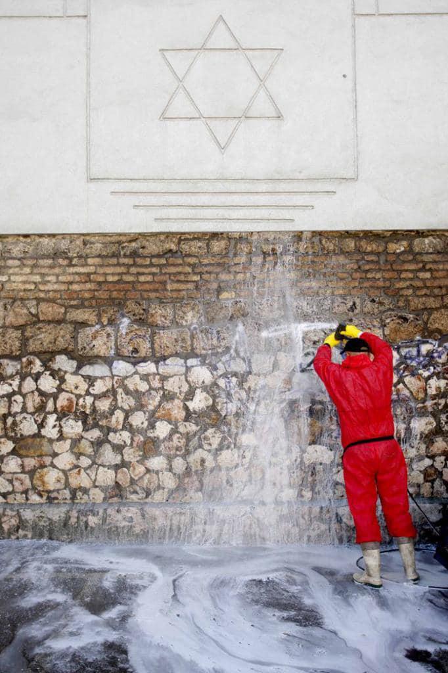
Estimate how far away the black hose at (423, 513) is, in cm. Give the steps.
Edge pixels: (407, 491), (439, 536)
Real size ≈ 42.6 cm
Apparent size = √((439 − 407)² + (536 − 491)²) = 55 px
Focal length ≈ 580 px
Distance = focal length × real size / apparent size = 580 × 42.6 / 55 = 449.2 cm
